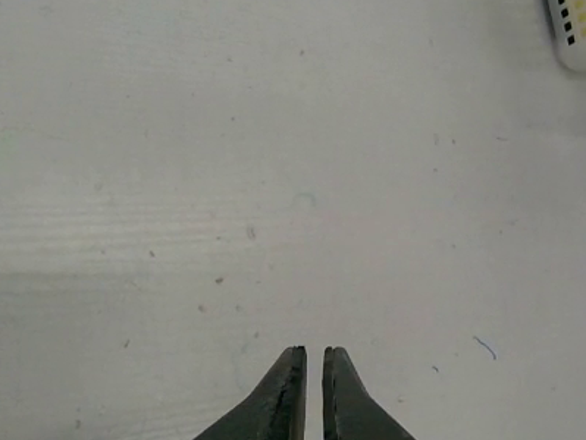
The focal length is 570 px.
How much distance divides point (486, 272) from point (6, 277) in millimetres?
267

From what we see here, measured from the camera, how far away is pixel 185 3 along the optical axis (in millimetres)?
290

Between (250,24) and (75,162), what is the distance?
117 millimetres

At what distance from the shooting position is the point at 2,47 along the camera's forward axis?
24.6 cm

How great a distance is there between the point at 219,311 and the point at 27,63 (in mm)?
131

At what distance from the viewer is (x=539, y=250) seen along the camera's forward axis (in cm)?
38.7

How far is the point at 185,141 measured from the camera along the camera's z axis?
276 millimetres

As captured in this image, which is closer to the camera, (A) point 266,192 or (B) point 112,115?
(B) point 112,115

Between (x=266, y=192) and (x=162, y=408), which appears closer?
(x=162, y=408)

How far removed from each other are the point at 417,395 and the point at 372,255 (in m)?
0.08

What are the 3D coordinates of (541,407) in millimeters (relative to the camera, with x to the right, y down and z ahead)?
(166, 125, 361)

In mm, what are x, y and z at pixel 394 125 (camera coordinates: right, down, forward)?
(61, -56, 341)

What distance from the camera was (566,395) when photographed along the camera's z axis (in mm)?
376

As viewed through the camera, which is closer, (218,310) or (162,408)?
(162,408)

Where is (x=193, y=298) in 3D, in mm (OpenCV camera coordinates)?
(-45, 36, 263)

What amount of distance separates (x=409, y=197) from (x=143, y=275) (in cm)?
16.1

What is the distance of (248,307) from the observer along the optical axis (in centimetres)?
27.5

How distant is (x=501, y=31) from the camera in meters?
0.41

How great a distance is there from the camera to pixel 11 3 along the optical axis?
0.25m

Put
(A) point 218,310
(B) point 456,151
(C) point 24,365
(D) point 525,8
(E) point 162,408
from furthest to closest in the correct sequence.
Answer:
1. (D) point 525,8
2. (B) point 456,151
3. (A) point 218,310
4. (E) point 162,408
5. (C) point 24,365

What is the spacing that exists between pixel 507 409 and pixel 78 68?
1.003 ft

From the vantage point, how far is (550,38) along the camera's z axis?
0.44 m

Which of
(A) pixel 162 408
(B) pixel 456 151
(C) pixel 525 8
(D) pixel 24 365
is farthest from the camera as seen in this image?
(C) pixel 525 8
